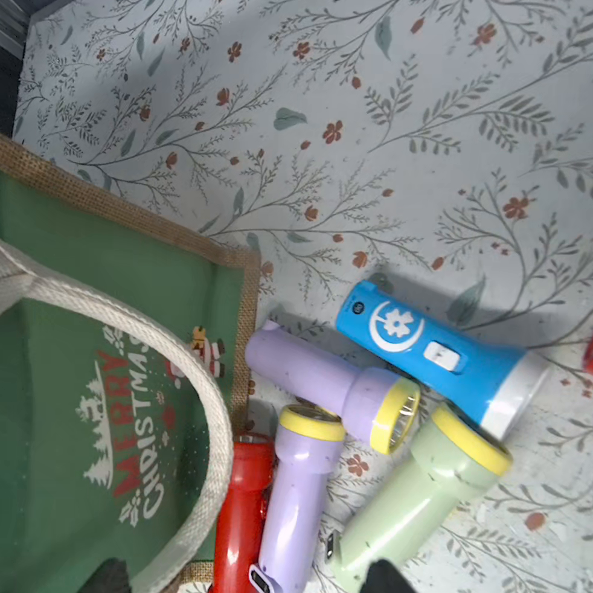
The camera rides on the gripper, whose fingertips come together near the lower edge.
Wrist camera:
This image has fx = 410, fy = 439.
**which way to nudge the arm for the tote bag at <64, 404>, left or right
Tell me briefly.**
My answer: left.

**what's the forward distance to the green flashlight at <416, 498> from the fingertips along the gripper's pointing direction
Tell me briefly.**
10.6 cm along the approach axis.

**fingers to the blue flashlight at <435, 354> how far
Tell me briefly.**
The blue flashlight at <435, 354> is 17.4 cm away.

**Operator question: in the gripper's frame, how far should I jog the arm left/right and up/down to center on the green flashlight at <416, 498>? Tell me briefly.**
Go 9.1 cm to the right and 8.0 cm down.

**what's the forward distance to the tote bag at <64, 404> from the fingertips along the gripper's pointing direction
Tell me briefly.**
Roughly 9.1 cm ahead of the tips.

